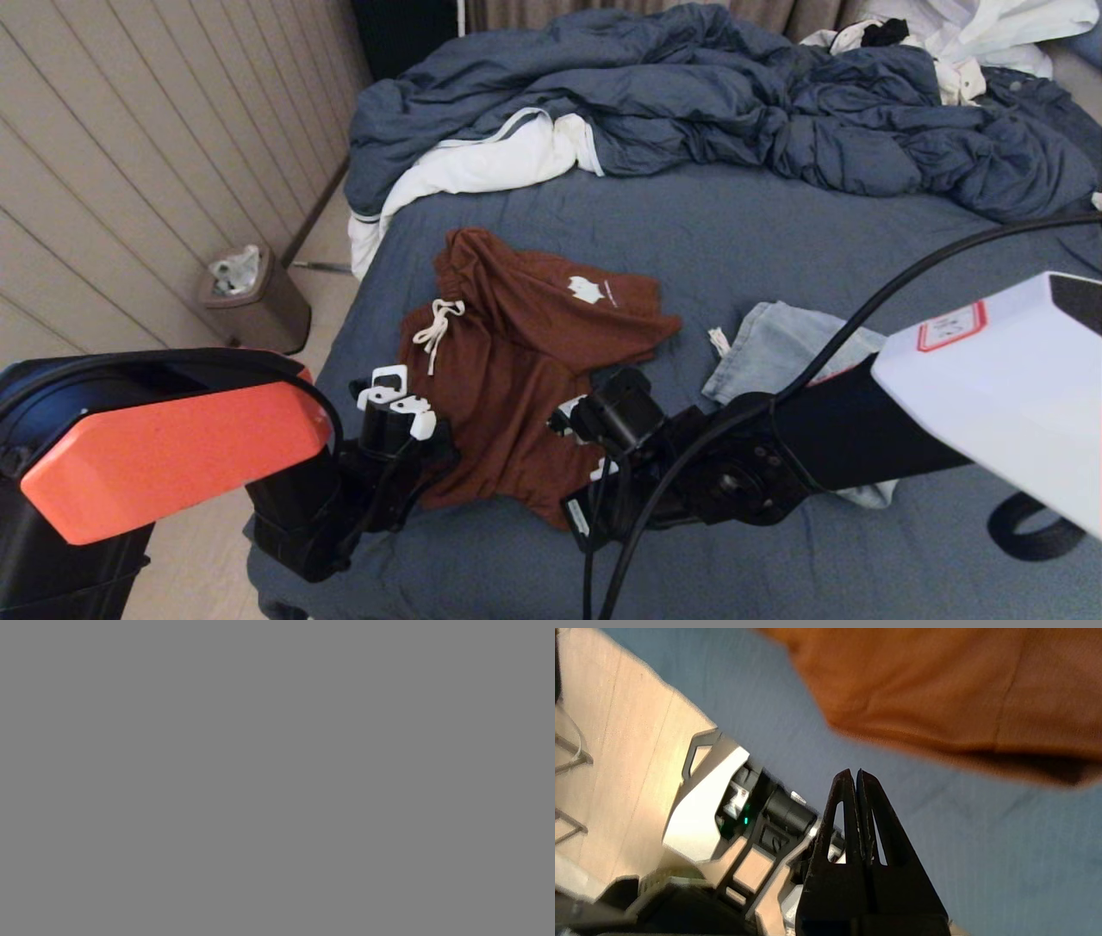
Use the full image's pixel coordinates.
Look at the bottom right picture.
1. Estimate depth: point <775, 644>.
16.3 centimeters
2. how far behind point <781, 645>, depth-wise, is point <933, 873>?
4.5 centimeters
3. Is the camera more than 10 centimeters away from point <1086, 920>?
yes
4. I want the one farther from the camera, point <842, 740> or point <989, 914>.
point <989, 914>
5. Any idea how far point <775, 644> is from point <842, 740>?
7.0 centimeters
